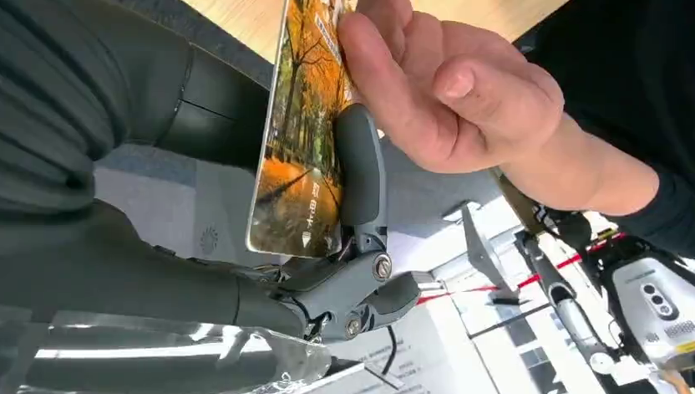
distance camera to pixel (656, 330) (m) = 1.31
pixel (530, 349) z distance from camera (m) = 4.83
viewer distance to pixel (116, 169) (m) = 1.44
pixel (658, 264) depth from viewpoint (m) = 1.35
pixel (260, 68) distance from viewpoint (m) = 1.31
